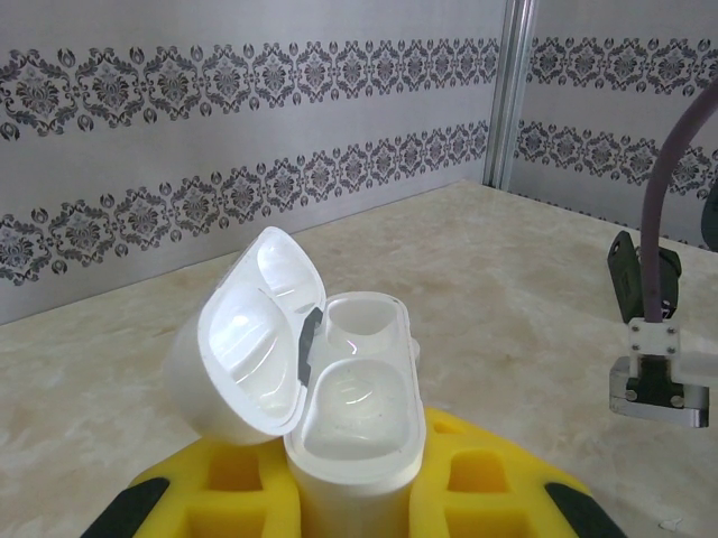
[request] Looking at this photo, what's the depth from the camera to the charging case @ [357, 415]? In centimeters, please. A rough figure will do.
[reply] 8
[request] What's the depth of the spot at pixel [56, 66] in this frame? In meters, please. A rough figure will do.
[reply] 0.39
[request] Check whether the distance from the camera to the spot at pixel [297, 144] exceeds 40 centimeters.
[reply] yes
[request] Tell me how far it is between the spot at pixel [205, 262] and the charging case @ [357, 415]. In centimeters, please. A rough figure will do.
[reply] 50
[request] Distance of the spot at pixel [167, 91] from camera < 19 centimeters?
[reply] no
